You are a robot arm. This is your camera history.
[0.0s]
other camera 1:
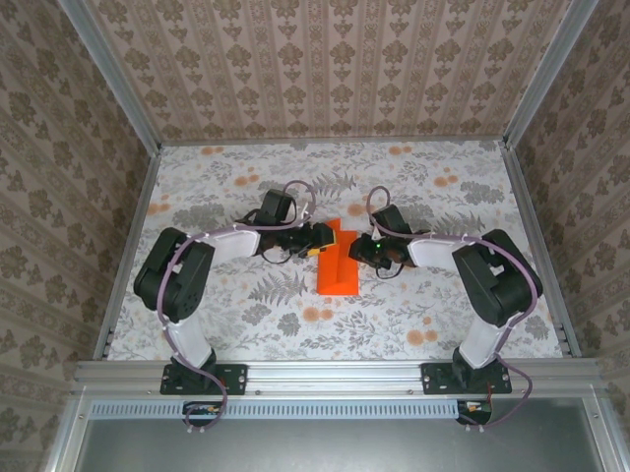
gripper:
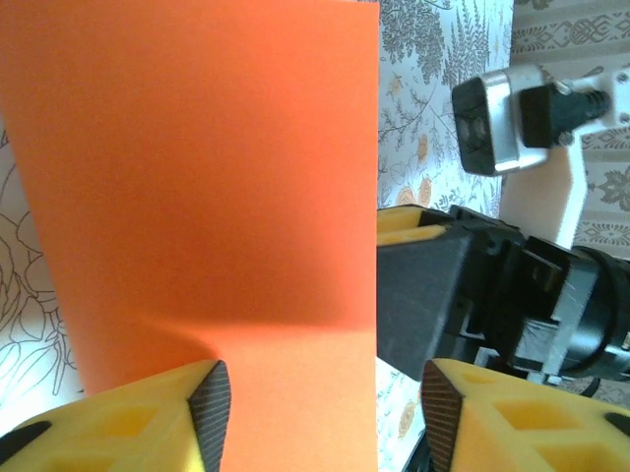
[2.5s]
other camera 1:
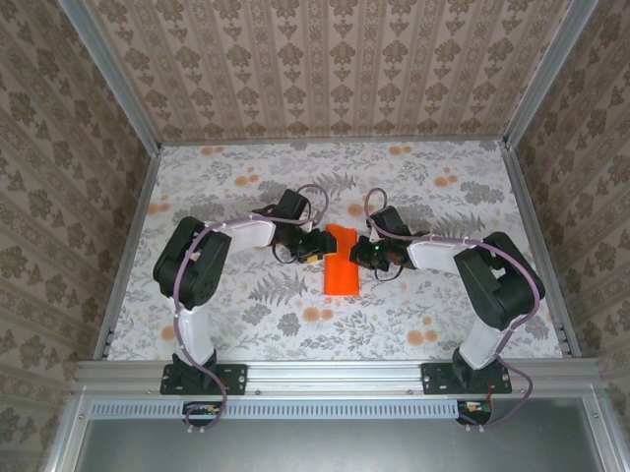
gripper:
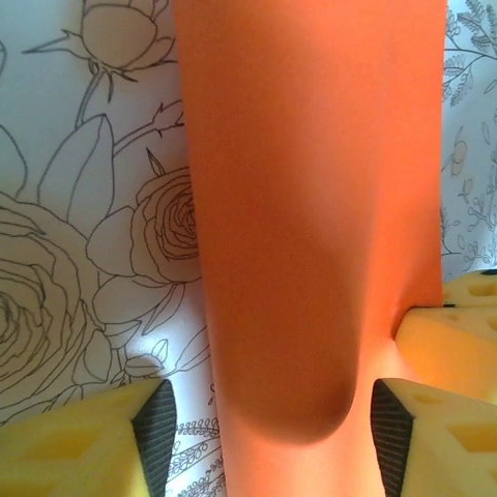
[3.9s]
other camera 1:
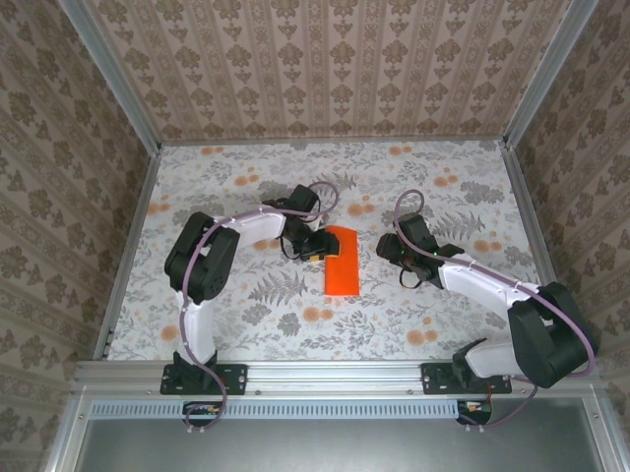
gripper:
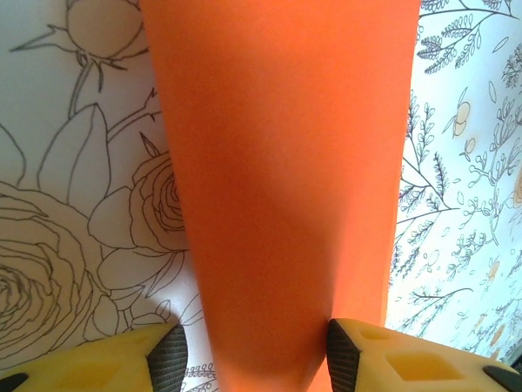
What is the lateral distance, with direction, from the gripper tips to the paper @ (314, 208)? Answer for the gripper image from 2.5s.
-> 8 millimeters to the right
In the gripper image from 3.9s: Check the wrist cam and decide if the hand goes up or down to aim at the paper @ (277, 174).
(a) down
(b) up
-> b
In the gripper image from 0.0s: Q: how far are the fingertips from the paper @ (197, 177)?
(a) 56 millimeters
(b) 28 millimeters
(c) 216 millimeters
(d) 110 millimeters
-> a
